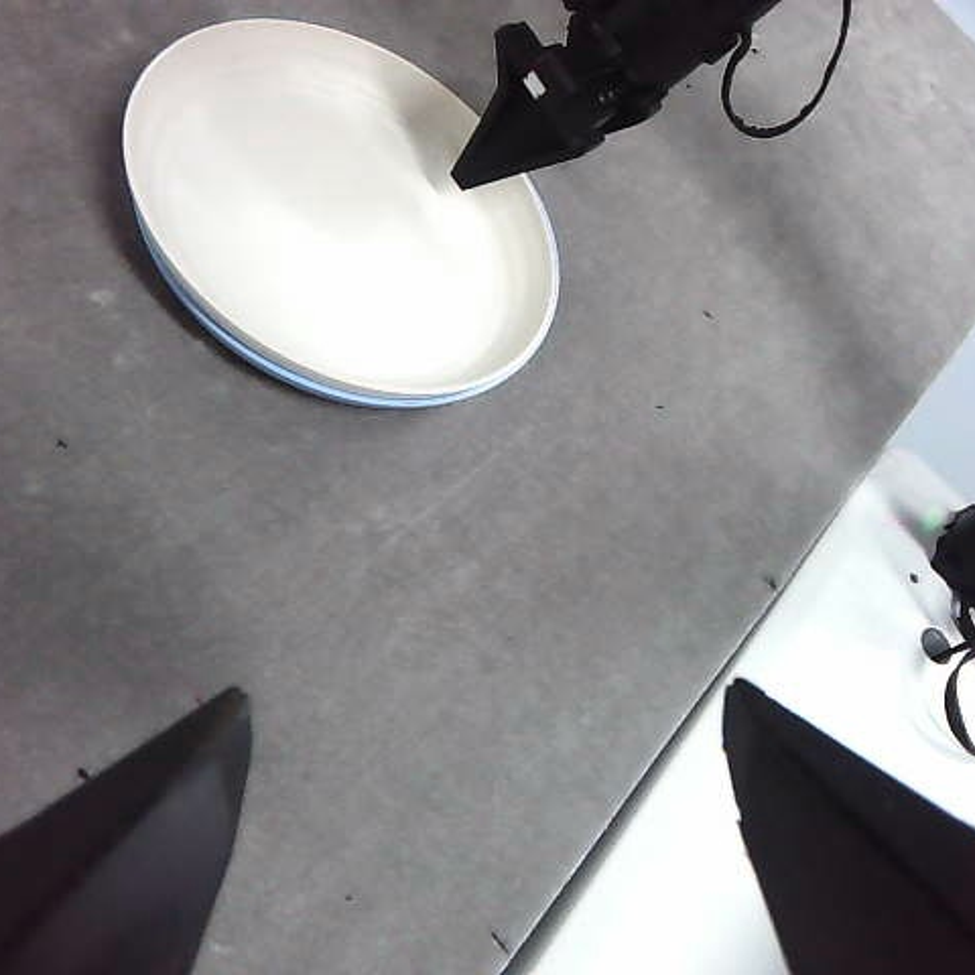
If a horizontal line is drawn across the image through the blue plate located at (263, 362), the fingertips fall below it.
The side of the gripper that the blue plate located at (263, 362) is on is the left.
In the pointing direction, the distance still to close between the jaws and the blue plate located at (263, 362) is 10.7 inches.
